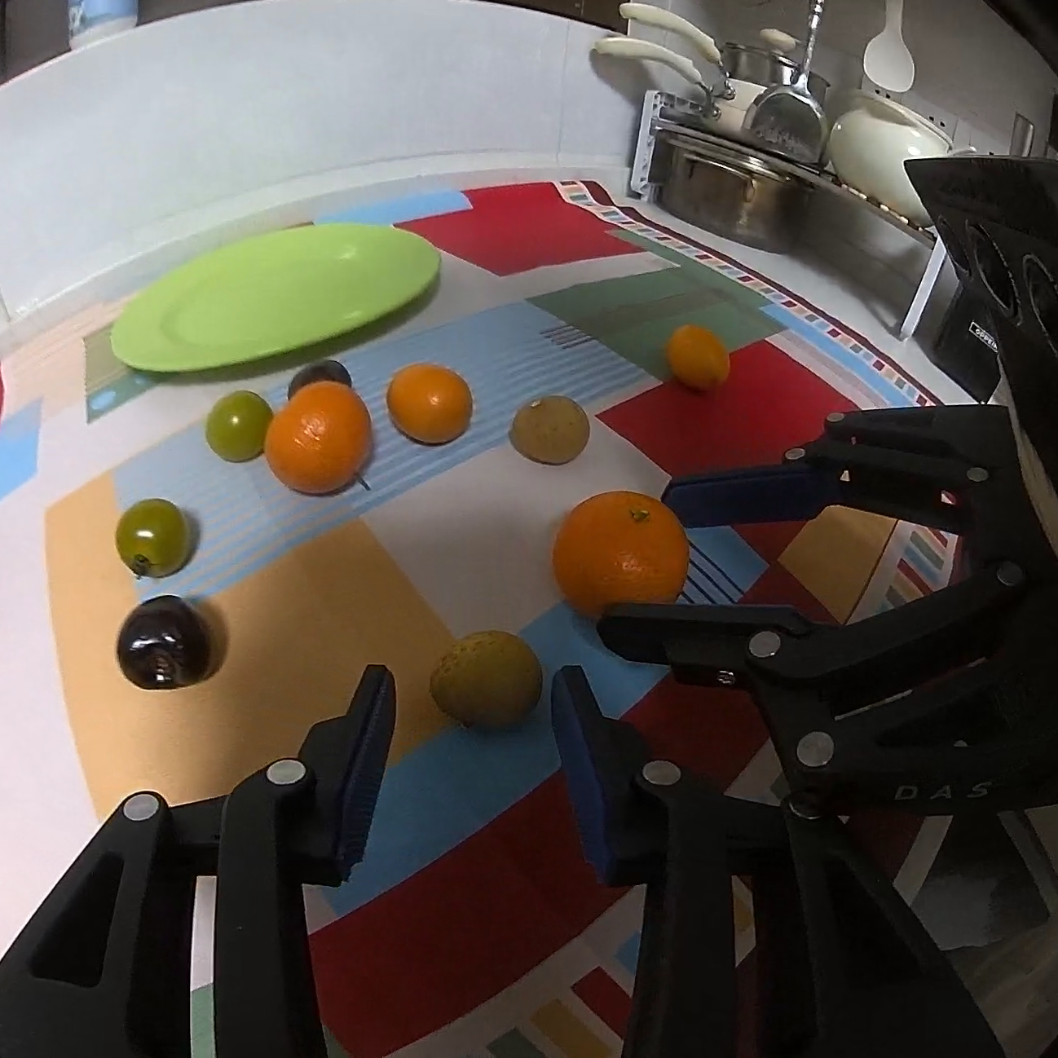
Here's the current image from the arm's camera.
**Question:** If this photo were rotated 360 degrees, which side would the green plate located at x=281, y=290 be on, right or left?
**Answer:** left

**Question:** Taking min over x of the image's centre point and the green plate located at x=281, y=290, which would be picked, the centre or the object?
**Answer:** the object

